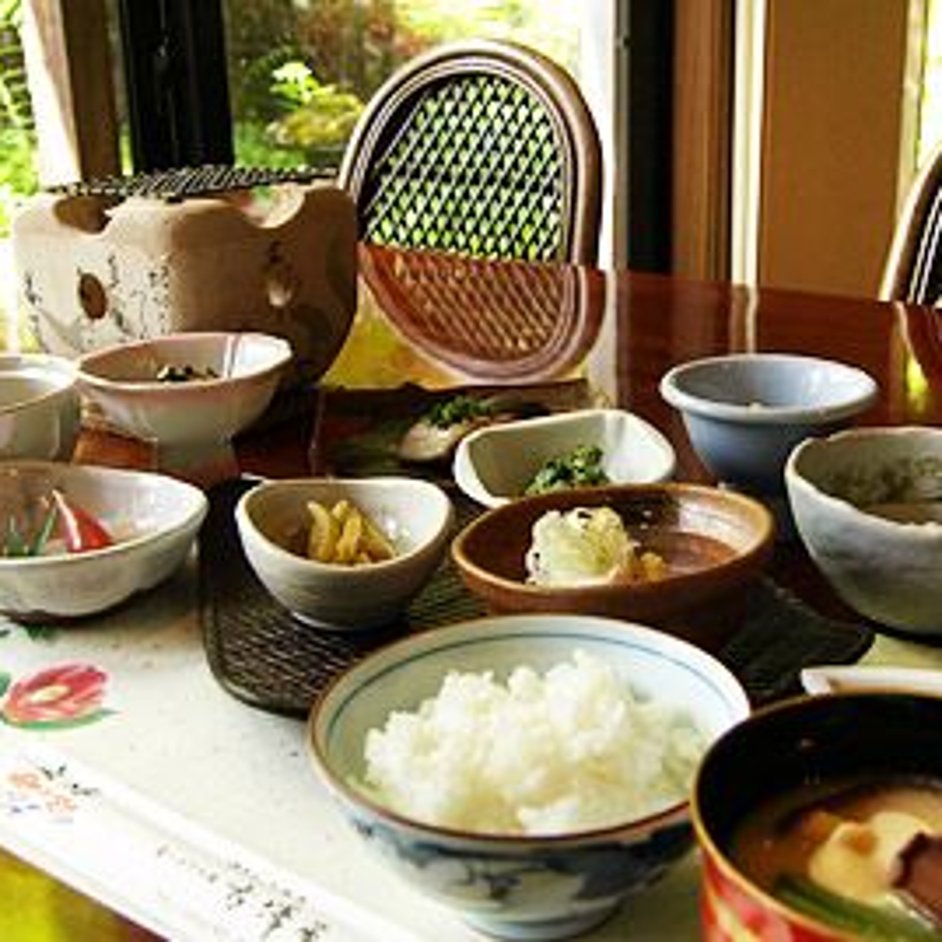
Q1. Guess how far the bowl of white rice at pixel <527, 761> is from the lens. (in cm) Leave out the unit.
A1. 55.4

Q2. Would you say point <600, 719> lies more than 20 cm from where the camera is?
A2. Yes

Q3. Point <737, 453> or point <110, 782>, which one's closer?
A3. point <110, 782>

